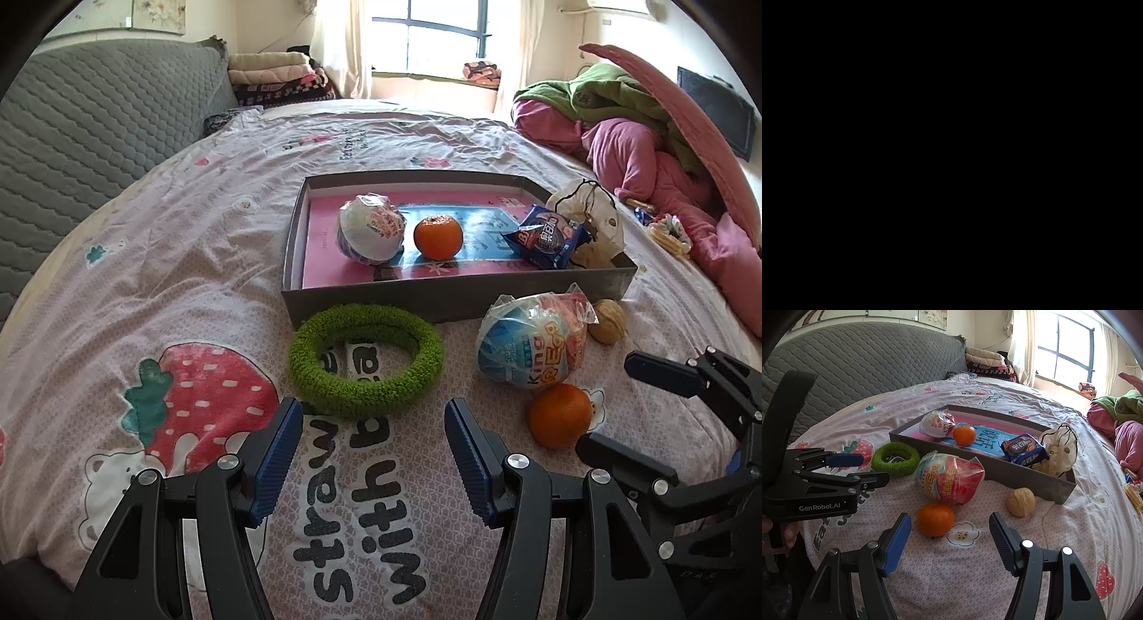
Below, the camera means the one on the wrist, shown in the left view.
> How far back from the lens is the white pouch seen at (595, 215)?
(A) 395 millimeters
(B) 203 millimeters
B
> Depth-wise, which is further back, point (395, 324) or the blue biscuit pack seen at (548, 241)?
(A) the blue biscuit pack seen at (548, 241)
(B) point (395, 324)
A
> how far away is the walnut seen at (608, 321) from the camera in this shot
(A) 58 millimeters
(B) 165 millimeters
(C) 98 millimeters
B
